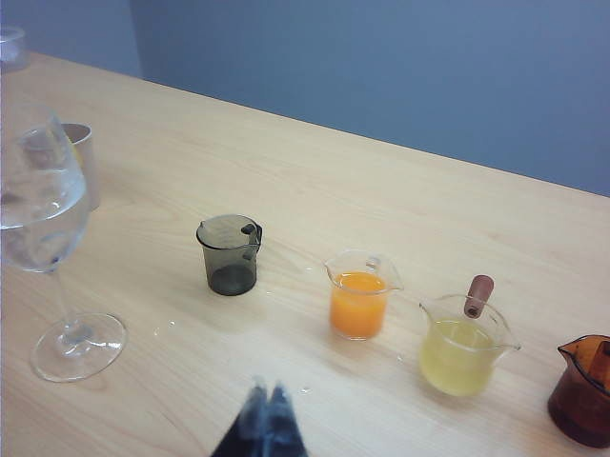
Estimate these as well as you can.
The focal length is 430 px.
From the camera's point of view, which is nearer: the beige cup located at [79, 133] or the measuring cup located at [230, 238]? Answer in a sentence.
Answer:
Between the beige cup located at [79, 133] and the measuring cup located at [230, 238], the lens is nearest to the measuring cup.
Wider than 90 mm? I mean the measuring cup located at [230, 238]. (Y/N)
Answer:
N
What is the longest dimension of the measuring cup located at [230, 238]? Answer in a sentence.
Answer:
The longest visible dimension of the measuring cup located at [230, 238] is 8 cm.
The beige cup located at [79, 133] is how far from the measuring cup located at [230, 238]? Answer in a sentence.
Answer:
The distance from the measuring cup located at [230, 238] to the beige cup located at [79, 133] is 25 cm.
